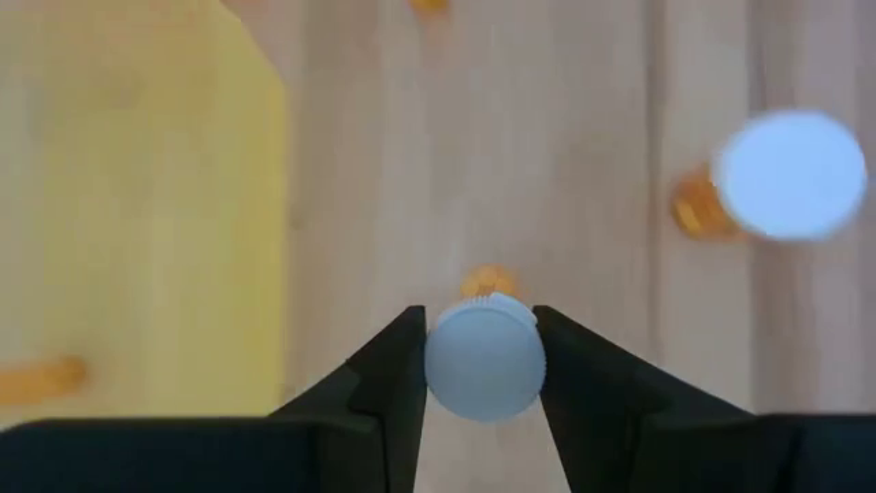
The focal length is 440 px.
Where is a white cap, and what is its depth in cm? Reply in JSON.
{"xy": [789, 171], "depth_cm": 15.6}
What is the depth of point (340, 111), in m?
0.25
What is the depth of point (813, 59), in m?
0.22
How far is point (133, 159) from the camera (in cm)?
27.2
